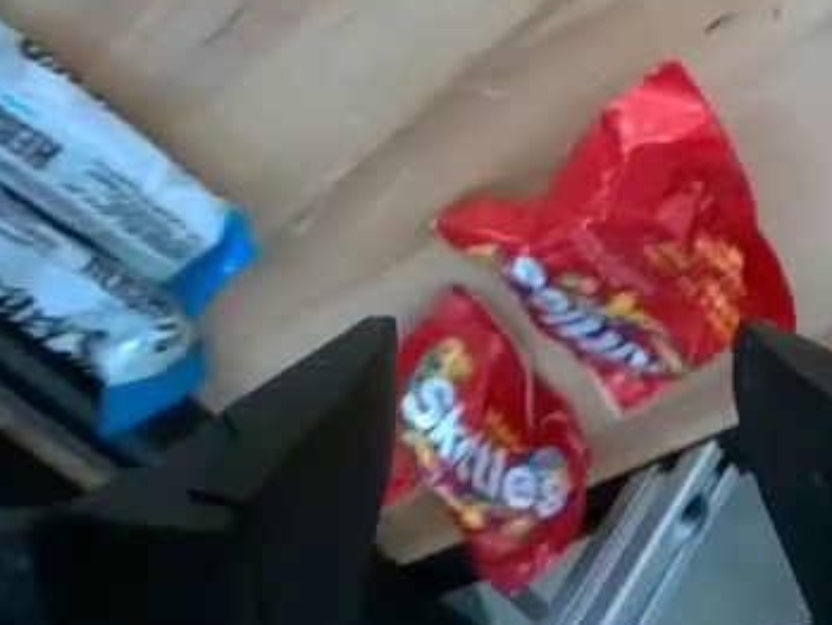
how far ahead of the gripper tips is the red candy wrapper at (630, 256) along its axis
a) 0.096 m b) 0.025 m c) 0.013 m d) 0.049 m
d
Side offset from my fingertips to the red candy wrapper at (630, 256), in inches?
0.7 in to the right
